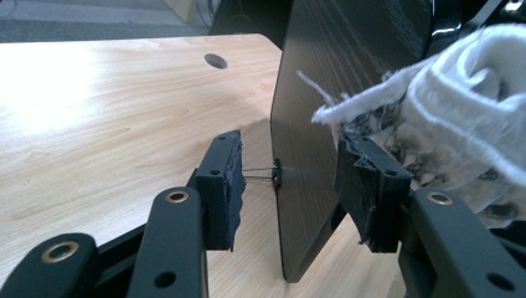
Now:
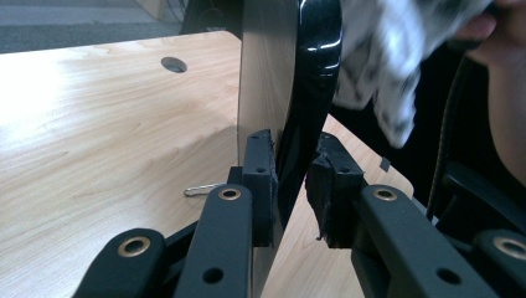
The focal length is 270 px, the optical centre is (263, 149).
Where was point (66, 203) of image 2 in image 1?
[130, 171]
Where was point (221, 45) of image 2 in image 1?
[257, 47]
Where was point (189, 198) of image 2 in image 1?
hidden
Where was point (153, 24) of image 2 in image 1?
[182, 26]
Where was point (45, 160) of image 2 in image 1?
[112, 133]
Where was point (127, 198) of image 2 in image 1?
[179, 172]
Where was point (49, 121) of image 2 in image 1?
[113, 100]
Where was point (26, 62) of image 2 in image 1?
[94, 49]
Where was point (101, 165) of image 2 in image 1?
[157, 143]
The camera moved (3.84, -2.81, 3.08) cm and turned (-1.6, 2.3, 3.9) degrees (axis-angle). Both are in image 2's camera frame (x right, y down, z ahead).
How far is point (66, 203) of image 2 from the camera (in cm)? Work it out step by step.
In image 1: (130, 171)
Lens distortion: small
With the camera's turn undone = (130, 171) rotated by (1.6, -2.3, -3.9) degrees = (118, 173)
Disparity in x = 118 - 66 = 52 px
Pixels from centre = 118 - 263 = -145 px
Depth = (focal length * move right - pixels from centre * move ahead) / disparity = (270 * 3.84 - (-145) * 3.08) / 52 = (1036.8 - (-446.6)) / 52 = 1483.4 / 52 = 28.5 cm
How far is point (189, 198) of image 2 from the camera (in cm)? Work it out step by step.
In image 1: hidden, so can't triangulate
Depth by eye ≈ 34.3 cm
